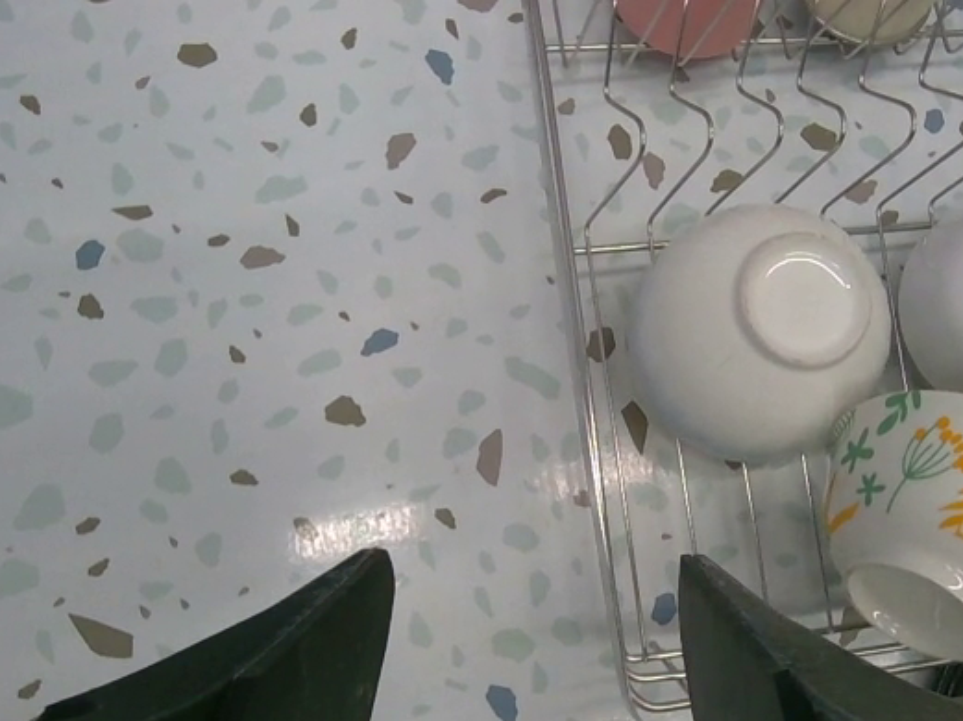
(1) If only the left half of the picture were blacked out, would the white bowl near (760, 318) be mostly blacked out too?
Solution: no
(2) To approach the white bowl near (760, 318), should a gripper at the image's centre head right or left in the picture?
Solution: right
